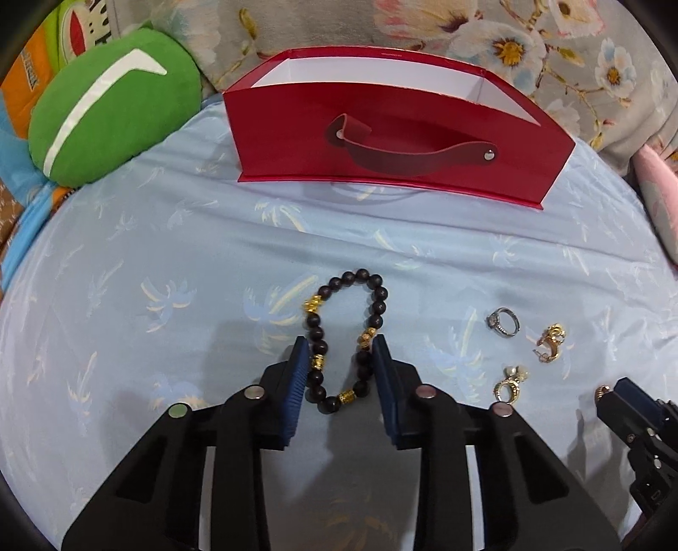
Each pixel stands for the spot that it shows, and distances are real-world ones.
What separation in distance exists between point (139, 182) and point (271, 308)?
0.873ft

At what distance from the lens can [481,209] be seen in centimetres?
20.6

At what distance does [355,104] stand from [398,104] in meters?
0.032

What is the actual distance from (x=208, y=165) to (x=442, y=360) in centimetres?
28.8

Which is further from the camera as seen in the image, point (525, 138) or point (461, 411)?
point (525, 138)

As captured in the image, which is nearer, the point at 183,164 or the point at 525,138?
the point at 525,138

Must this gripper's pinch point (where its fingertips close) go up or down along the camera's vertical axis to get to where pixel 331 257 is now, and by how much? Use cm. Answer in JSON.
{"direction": "up", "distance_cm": 4.6}

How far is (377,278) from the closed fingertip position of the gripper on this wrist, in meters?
0.043

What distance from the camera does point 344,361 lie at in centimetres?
12.5

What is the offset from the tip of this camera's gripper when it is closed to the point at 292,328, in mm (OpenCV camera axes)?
(-25, -6, 5)

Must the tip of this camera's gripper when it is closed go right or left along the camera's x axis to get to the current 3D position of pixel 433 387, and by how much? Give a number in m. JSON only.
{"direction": "right", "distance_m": 0.032}

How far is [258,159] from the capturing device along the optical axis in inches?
8.28

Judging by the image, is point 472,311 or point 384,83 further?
point 384,83

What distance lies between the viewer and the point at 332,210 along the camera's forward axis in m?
0.194

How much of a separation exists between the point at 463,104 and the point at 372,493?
248 mm

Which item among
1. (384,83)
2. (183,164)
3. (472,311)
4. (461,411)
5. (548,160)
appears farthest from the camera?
(384,83)

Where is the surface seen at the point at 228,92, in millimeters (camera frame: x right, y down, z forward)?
(-85, -141, 153)

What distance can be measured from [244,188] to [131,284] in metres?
0.126

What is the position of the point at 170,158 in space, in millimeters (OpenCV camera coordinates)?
(-223, -155, 268)

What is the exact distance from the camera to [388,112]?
16.6 centimetres

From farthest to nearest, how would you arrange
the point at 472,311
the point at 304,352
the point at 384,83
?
the point at 384,83, the point at 472,311, the point at 304,352

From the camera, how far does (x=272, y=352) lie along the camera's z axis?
0.416ft

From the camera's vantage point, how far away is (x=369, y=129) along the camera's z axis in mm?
177

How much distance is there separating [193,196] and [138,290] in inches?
4.13

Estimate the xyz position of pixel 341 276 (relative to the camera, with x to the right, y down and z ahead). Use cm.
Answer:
(0.2, 0.1, 15.6)

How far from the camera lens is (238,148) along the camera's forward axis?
0.200 m

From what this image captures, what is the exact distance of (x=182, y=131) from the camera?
312 mm
